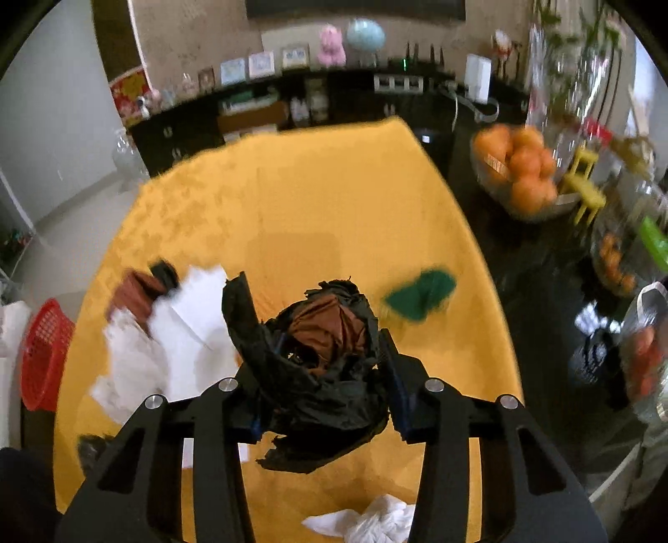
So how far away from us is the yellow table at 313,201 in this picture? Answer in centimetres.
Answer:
29.9 centimeters.
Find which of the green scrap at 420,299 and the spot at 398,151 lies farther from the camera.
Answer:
The spot at 398,151.
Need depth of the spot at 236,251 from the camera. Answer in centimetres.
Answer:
25.9 centimeters.
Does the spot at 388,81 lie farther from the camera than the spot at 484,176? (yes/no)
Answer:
Yes.
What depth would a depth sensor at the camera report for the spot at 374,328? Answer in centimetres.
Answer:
11.0 centimeters.
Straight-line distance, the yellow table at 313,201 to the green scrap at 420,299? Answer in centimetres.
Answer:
18.3 centimeters.
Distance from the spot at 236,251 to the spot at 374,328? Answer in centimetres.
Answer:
19.7 centimeters.
